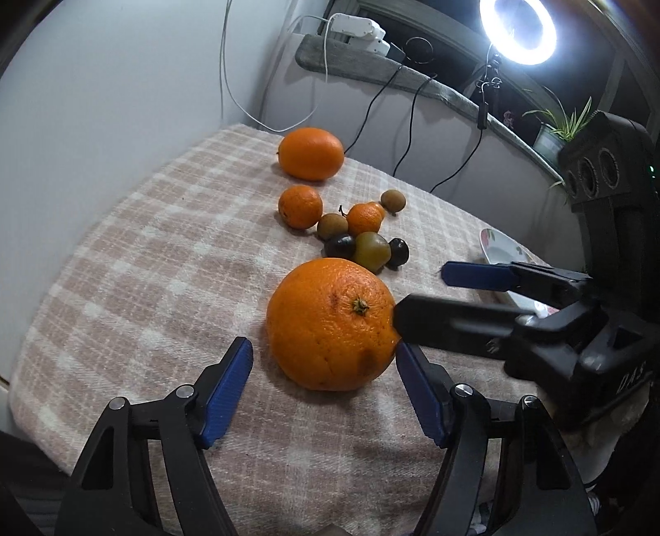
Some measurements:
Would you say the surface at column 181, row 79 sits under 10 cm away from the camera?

no

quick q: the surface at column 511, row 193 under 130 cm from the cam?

yes

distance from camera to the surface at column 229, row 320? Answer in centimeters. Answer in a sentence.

From the lens, the surface at column 229, row 320 is about 14.3 cm away.

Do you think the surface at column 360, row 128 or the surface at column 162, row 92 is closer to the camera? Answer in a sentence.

Of the two, the surface at column 360, row 128 and the surface at column 162, row 92, the one nearest the camera is the surface at column 162, row 92.

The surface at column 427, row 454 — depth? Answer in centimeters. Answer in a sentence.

In this image, the depth of the surface at column 427, row 454 is roughly 11.9 cm.

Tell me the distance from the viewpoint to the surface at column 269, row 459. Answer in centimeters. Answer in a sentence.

The depth of the surface at column 269, row 459 is 9.9 cm.

